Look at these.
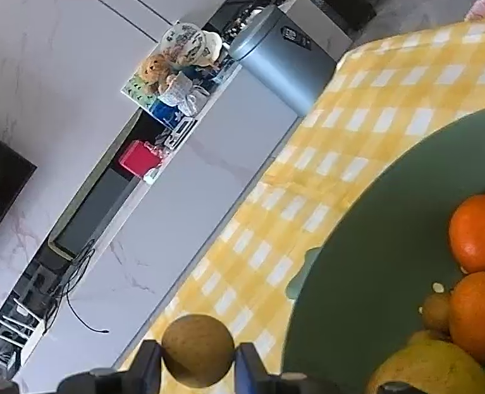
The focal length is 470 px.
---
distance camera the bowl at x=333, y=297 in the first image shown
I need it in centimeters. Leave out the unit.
25.1
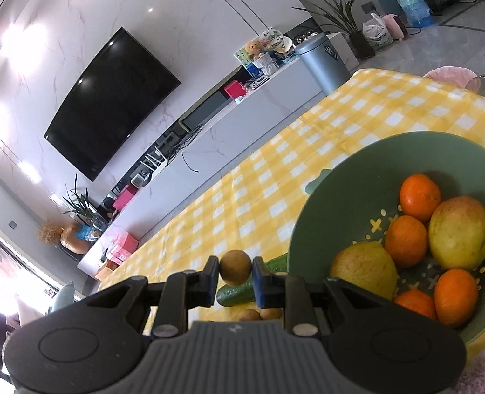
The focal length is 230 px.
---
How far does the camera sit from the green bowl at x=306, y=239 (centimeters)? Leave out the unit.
20.3
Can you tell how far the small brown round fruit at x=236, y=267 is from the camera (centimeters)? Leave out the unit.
12.6
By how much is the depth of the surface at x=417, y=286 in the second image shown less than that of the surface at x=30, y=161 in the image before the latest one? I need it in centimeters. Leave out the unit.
160.2
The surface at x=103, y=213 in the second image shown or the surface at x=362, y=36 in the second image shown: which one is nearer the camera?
surface at x=362, y=36 in the second image shown
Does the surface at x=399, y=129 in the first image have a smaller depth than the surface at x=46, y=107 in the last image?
yes
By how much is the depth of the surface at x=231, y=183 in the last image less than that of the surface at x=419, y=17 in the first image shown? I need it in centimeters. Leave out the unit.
98.1
